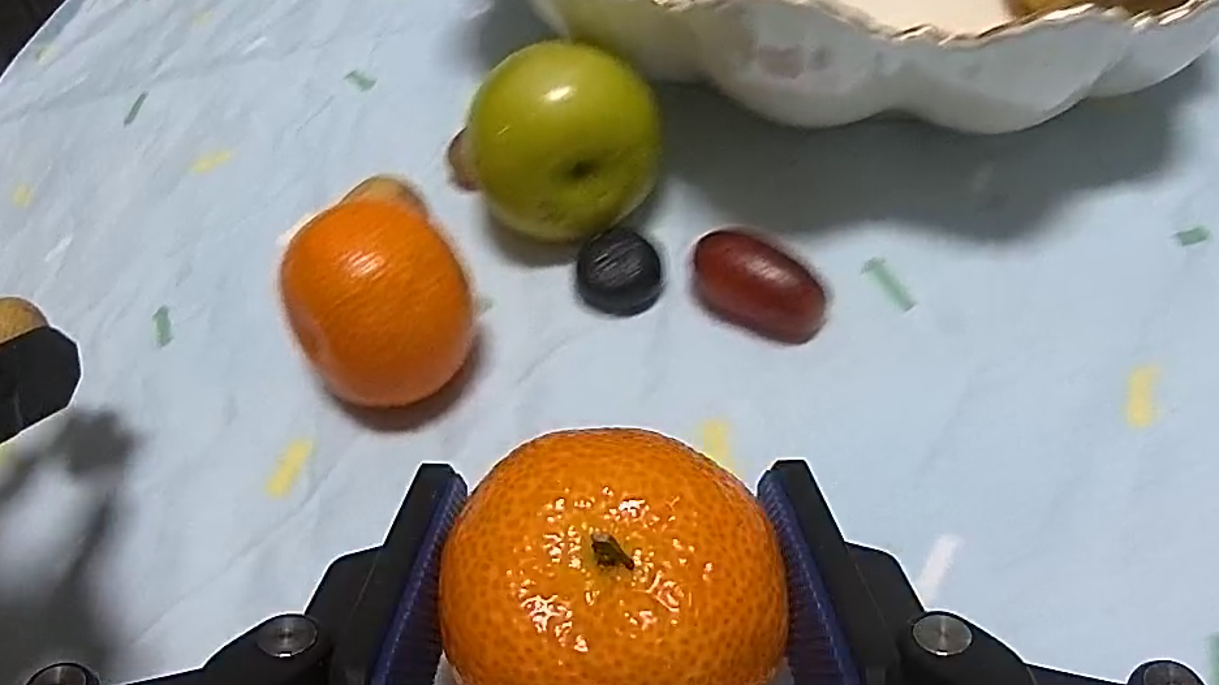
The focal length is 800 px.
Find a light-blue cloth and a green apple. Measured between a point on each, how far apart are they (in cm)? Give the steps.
Light-blue cloth: at (1145, 378), depth ~ 15.3 cm
Green apple: at (559, 125), depth ~ 17.8 cm
Gap in the image plane ~ 14.6 cm
Depth gap = 17.8 - 15.3 = 2.5 cm
Total distance = sqrt(gap in the image plane**2 + depth gap**2) = sqrt(14.6**2 + 2.5**2) = 14.8 cm
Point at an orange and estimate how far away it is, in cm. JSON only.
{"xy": [610, 572], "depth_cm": 8.6}
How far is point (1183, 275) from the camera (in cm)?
16.8
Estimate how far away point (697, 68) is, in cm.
18.7
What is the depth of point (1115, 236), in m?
0.180
